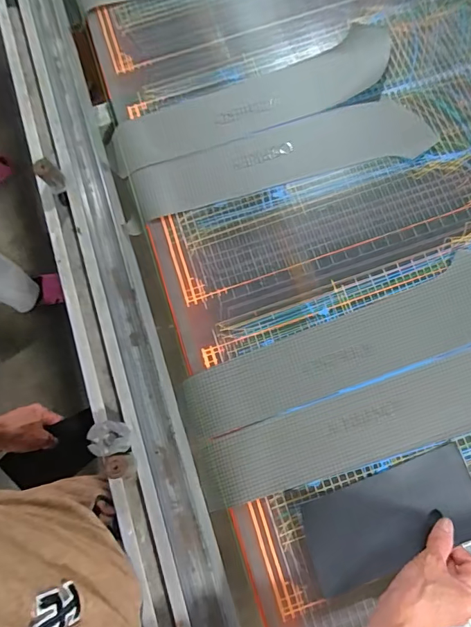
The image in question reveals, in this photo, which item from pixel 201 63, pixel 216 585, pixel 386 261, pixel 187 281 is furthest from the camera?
pixel 201 63

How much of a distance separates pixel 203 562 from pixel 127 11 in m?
0.802

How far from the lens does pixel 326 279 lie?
0.514m

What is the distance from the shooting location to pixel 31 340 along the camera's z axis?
4.568ft

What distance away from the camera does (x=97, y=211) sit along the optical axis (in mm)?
631

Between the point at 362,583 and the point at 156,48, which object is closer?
the point at 362,583

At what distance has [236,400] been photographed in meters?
0.492

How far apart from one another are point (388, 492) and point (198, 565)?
229mm

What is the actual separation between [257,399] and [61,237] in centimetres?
32.8

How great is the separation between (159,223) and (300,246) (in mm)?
194

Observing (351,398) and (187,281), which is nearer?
(351,398)

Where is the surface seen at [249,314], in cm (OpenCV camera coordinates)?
(2.6, 0.7, 52.5)

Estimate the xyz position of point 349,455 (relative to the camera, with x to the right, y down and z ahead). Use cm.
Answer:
(13.8, 17.1, 44.2)

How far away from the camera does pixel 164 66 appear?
66.6cm

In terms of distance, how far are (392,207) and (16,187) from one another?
1.424 meters

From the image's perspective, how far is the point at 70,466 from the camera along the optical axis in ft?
2.164

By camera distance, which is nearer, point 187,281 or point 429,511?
point 429,511

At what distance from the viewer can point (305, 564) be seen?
1.369 feet

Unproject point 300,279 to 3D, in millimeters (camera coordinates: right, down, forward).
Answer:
(93, -39, 524)

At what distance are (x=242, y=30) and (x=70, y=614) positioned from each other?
0.737 metres

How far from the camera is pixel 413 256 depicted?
0.495m

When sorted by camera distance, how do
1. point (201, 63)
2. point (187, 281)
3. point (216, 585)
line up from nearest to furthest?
1. point (216, 585)
2. point (187, 281)
3. point (201, 63)

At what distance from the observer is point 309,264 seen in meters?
0.526
